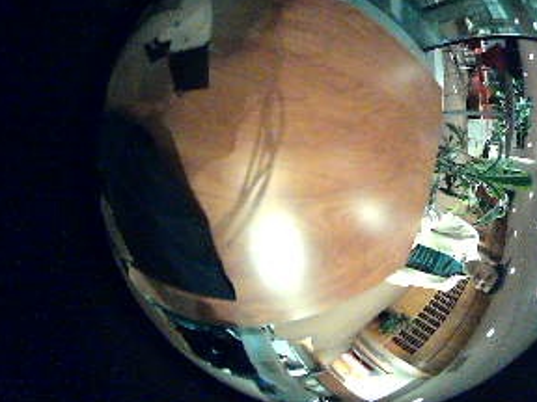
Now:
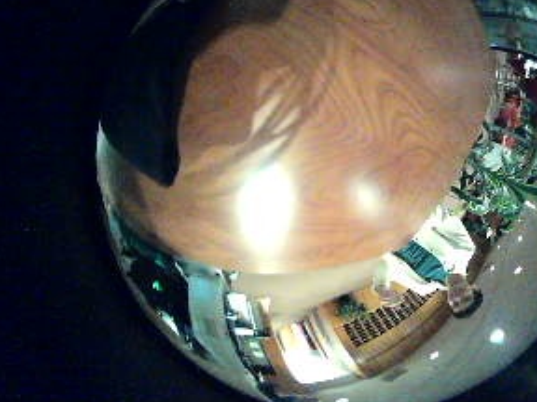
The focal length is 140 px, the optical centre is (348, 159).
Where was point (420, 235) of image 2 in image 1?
[423, 239]
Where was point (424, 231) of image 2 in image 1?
[425, 235]
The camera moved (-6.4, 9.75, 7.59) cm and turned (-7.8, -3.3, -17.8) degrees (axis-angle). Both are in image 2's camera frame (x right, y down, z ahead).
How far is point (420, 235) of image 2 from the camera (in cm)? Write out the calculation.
Same point in image 1: (423, 239)
Lens distortion: too large to triangulate
Depth by eye ≈ 62.4 cm
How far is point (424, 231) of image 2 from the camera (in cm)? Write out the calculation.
Same point in image 1: (425, 235)
Lens distortion: too large to triangulate
Depth by eye ≈ 62.4 cm
